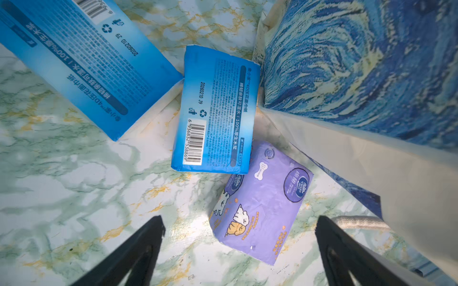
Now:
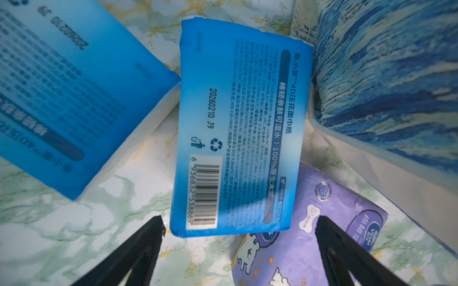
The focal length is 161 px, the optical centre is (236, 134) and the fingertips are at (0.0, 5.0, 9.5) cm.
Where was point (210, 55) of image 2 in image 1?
[201, 65]
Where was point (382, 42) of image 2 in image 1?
[285, 64]
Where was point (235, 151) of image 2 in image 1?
[213, 118]
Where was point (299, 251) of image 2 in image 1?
[255, 193]
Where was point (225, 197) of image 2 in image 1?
[207, 145]
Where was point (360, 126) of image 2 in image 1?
[280, 106]
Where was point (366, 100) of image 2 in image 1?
[282, 93]
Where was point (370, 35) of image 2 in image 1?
[282, 61]
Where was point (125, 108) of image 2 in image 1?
[153, 88]
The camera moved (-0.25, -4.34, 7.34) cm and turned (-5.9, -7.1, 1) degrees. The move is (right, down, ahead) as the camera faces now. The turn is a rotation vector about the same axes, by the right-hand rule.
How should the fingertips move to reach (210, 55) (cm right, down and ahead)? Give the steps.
In image 1: (201, 65)
Lens distortion: small
With the camera's turn undone = (201, 65) rotated by (5.9, 7.1, -1) degrees = (219, 47)
Parallax in x = 219 - 210 = 9 px, too small to triangulate
Depth ≈ 9.0 cm
Right of the camera ≈ -1.5 cm
Down from the camera ≈ -4.1 cm
Offset = (right, down, depth) - fingertips = (-1.5, -4.1, 9.0) - (0.0, 5.0, 9.5) = (-1.5, -9.1, -0.5) cm
Between the fingers? no
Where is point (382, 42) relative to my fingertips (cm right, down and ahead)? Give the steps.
In image 1: (285, 64)
Lens distortion: small
With the camera's turn undone = (285, 64) rotated by (5.9, 7.1, -1) degrees = (310, 38)
Parallax in x = 310 - 382 = -72 px
Pixels from centre = 310 - 236 = 74 px
Depth = (focal length × move right - pixels from centre × move ahead) / parallax = (161 × (-0.25) - 74 × 7.34) / (-72) = (-40.25 - 543.16) / (-72) = -583.41 / (-72) = 8.1 cm
Right of the camera ≈ 7.4 cm
Down from the camera ≈ -4.4 cm
Offset = (right, down, depth) - fingertips = (7.4, -4.4, 8.1) - (0.0, 5.0, 9.5) = (7.4, -9.4, -1.4) cm
Between the fingers? no
